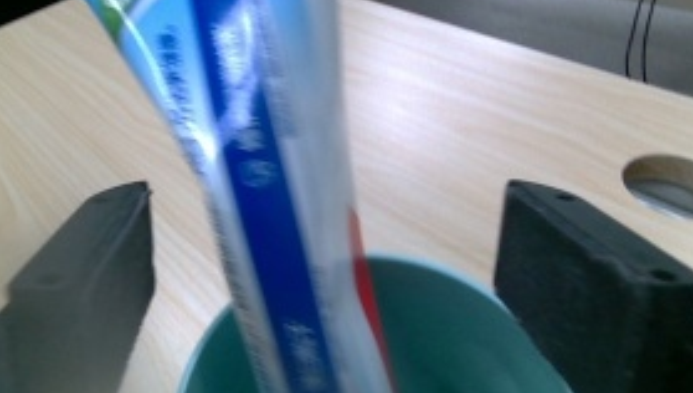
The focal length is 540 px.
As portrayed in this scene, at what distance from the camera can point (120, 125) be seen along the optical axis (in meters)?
0.368

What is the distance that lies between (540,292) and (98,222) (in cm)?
6.9

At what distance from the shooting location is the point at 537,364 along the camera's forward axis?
13.2cm

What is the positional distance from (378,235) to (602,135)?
0.499 feet

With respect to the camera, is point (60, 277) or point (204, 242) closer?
point (60, 277)

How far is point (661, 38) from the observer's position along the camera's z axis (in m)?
1.344

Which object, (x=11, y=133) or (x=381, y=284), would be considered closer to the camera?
(x=381, y=284)

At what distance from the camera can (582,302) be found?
7.9 centimetres

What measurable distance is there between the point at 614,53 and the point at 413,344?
5.169ft

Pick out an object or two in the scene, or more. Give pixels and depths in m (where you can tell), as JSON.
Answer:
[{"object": "tube", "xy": [249, 157]}, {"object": "mug", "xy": [483, 381], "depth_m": 0.150}]

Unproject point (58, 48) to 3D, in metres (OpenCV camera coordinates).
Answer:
(-0.262, -0.135, 0.459)

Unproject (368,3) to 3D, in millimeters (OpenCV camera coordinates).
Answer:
(19, -171, 482)

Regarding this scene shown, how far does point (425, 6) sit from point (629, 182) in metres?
1.657

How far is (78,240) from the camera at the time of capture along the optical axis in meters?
0.073

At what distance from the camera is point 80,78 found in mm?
419

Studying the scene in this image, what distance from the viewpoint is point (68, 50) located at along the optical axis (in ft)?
1.493

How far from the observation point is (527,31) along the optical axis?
1.653 m

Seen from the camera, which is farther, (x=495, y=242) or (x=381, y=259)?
(x=495, y=242)
